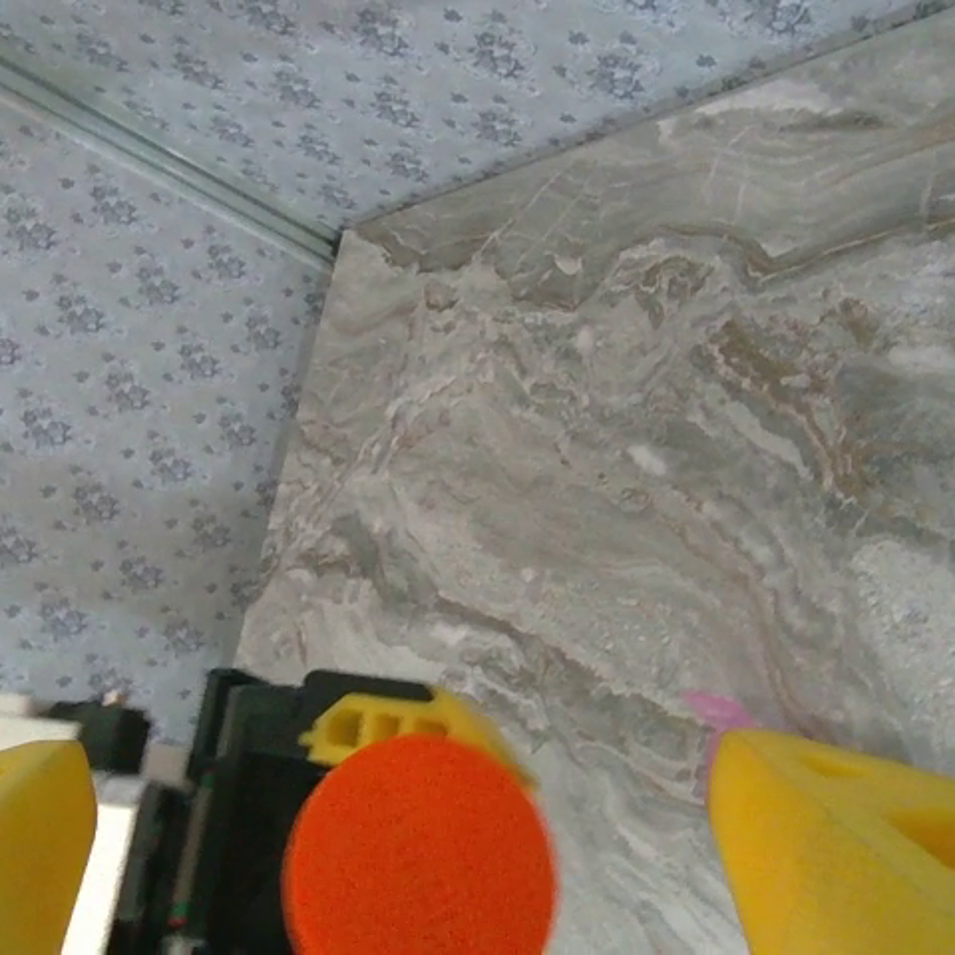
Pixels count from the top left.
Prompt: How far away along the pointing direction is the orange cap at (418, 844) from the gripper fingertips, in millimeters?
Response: 31 millimeters.

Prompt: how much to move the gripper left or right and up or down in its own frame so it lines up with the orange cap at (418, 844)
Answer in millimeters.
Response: Right 4 millimeters; down 51 millimeters.

